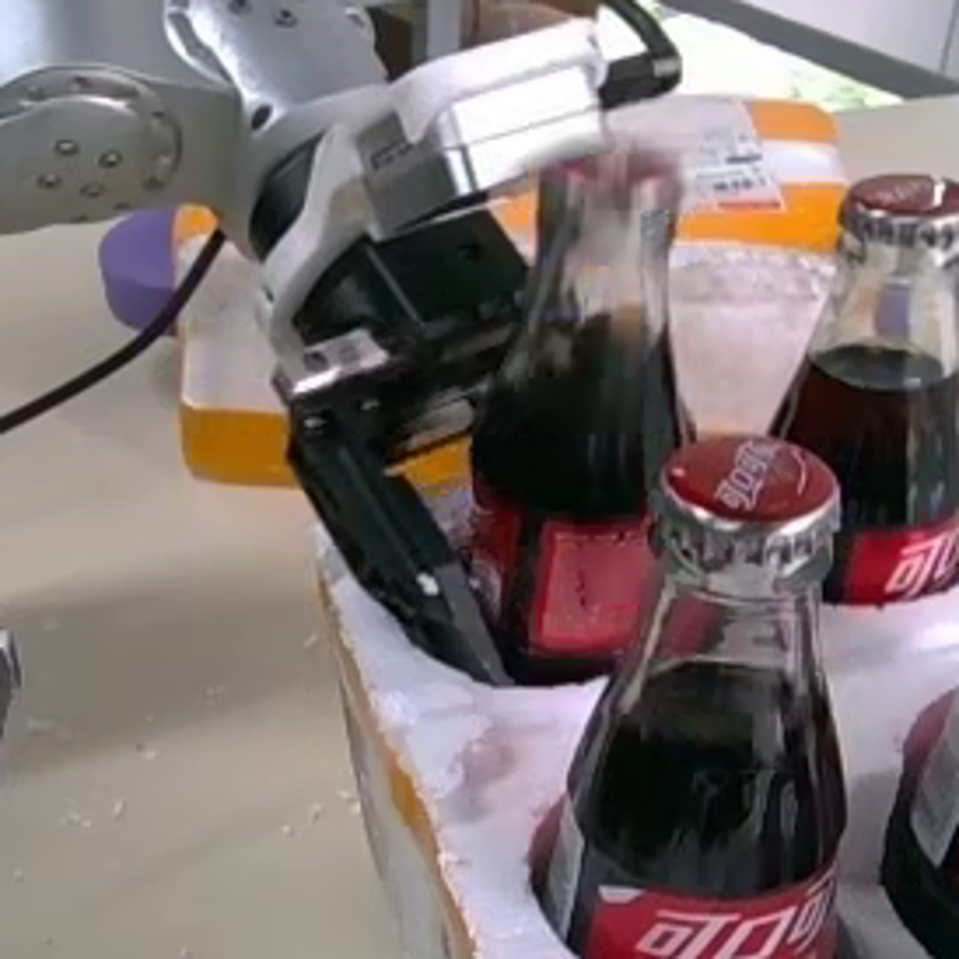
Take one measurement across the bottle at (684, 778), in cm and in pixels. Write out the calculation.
Real size ~ 4.6 cm
Opposite edges: (570, 784), (842, 770)
Size in the image = sqrt((842 - 570)**2 + (784 - 770)**2) = 272 px
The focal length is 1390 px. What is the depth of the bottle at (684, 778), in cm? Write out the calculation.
Depth = focal length * real size / size in the image = 1390 * 4.6 / 272 = 23.5 cm
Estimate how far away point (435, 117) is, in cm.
28.1
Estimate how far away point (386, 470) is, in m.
0.321
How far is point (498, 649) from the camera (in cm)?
31.2
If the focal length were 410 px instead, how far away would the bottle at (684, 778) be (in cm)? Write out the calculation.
Depth = focal length * real size / size in the image = 410 * 4.6 / 272 = 6.9 cm
